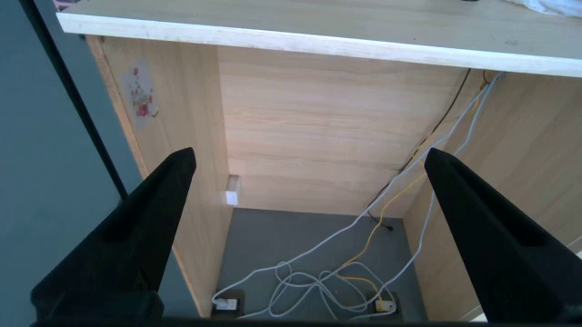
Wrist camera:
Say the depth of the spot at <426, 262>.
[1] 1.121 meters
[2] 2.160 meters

[1]

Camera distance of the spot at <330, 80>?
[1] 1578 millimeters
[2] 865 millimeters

[2]

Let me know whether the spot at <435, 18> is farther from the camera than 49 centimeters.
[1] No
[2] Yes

[1]

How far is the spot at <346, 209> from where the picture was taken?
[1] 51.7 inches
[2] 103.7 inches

[1]

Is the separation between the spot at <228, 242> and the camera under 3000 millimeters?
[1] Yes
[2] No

[1]

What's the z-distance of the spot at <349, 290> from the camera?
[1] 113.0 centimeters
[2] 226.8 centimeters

[1]

